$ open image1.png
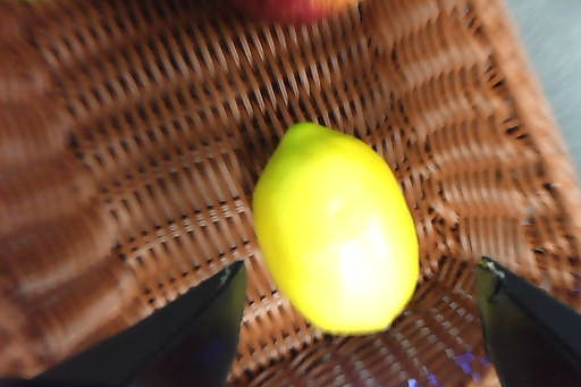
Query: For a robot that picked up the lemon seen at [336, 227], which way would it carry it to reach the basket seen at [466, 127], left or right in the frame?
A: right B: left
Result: A
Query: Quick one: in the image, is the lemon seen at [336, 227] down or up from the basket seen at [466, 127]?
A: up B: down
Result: B
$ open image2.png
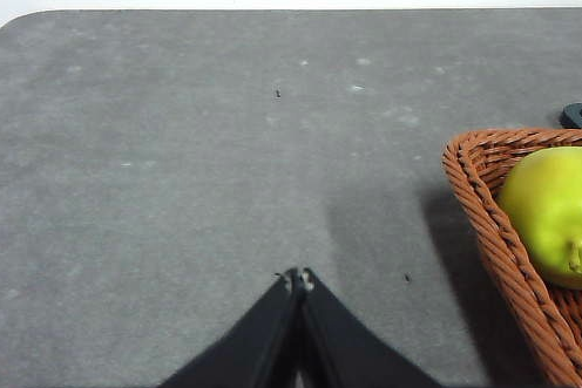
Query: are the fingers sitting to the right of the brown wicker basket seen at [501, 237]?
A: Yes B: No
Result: B
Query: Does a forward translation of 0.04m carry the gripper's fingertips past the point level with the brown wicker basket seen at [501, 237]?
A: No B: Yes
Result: A
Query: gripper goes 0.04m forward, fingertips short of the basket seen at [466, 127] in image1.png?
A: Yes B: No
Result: A
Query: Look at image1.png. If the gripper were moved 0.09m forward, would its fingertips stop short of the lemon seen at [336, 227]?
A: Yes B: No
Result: B
